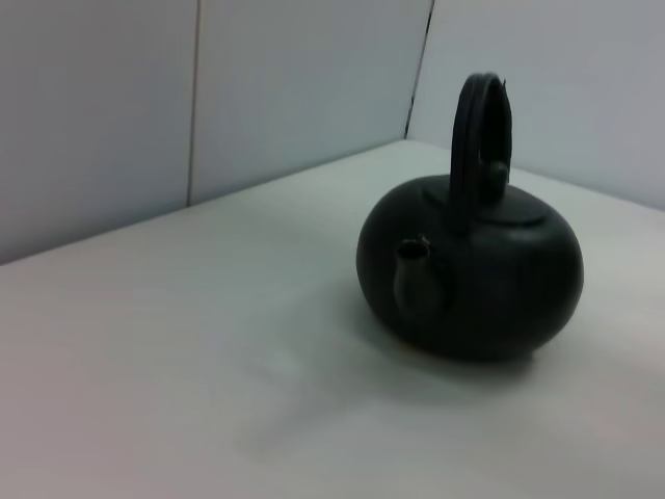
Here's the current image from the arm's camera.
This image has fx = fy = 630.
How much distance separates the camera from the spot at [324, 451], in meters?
0.29
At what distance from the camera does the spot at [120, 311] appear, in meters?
0.37
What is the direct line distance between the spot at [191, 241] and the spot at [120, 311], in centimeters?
11
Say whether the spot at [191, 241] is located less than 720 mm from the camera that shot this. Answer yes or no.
Yes.
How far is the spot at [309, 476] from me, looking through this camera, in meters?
0.27
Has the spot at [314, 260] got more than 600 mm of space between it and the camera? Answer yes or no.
No.
